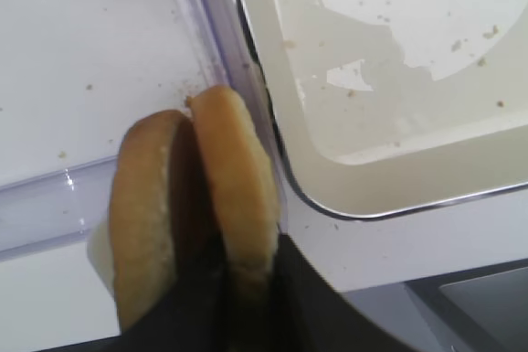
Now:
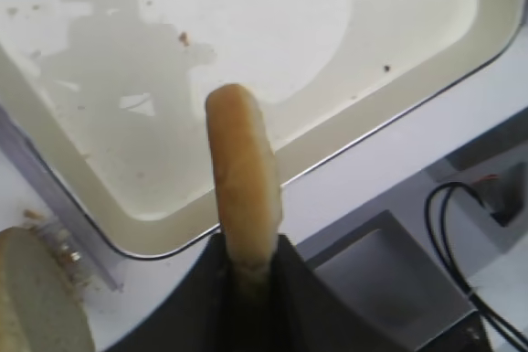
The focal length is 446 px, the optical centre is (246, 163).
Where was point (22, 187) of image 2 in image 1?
[194, 65]
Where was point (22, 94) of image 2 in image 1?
out of view
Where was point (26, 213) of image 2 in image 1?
[187, 102]
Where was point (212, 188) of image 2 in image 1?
[437, 145]
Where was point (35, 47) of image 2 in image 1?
out of view
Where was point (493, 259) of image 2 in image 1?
out of view
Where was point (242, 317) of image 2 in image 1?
on the gripper
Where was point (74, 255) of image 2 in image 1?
hidden
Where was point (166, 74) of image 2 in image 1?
out of view
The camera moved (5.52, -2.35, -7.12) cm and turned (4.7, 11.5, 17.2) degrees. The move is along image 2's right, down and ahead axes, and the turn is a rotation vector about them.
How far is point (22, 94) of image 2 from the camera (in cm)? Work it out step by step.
Same point in image 1: out of view, so can't triangulate
Depth ≈ 20.6 cm
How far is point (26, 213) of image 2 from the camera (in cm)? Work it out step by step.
Same point in image 1: (187, 102)
Lens distortion: small
Corrected for the turn = (187, 102) rotated by (-4.7, -11.5, -17.2) degrees = (83, 171)
Parallax in x = 83 - 26 = 57 px
Pixels from centre = 83 - 246 = -163 px
Depth = (focal length × move right - pixels from centre × move ahead) / parallax = (446 × 5.52 - (-163) × (-7.12)) / 57 = (2461.92 - 1160.56) / 57 = 1301.36 / 57 = 22.8 cm
